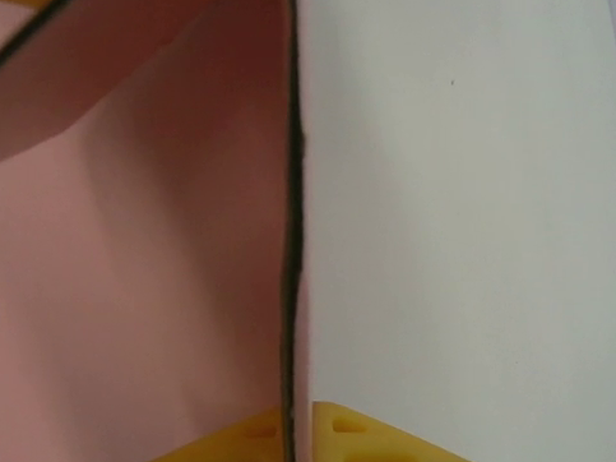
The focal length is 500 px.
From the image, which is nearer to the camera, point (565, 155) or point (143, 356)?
point (143, 356)

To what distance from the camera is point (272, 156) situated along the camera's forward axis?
0.736ft

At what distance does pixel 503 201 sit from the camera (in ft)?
1.01

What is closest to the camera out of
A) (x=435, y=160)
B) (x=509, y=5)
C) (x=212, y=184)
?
(x=212, y=184)

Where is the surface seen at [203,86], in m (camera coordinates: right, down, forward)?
(-0.043, -0.059, 0.203)

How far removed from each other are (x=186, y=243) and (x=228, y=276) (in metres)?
0.02

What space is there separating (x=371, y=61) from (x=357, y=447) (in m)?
0.21

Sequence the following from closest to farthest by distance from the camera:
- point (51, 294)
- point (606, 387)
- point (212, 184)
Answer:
point (51, 294) < point (212, 184) < point (606, 387)

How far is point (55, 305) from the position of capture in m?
0.17

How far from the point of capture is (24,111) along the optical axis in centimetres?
16.6

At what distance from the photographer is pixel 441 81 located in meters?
0.28

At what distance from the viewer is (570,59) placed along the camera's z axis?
0.36 m

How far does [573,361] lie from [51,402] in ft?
1.10

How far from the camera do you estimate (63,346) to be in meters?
0.17

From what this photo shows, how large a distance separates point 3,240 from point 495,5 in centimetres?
30.1

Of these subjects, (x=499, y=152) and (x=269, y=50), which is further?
(x=499, y=152)

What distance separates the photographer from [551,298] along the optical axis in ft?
1.11

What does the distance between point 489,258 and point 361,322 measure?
10.6cm

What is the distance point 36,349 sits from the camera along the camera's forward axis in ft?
0.53

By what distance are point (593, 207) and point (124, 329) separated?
0.35 metres

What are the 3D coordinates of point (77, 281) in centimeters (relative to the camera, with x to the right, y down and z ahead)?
(-8.1, 1.8, 17.2)

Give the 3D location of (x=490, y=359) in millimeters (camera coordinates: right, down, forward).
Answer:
(109, 77, 297)
